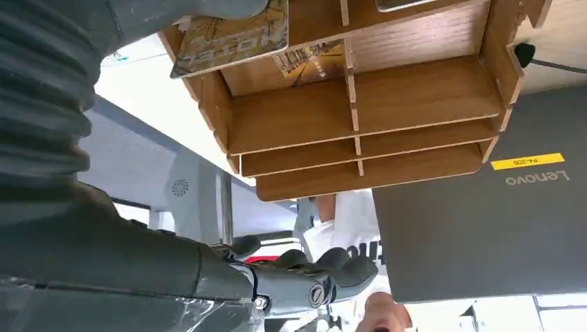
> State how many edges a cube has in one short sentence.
A cube has twelve edges.
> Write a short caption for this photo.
Upside-down view of a robot hand near a wooden organizer
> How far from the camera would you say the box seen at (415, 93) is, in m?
0.214 m
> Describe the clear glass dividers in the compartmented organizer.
The organizer's dividers are brown and look like wood, not clear glass.
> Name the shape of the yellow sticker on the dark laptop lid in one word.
Rectangle
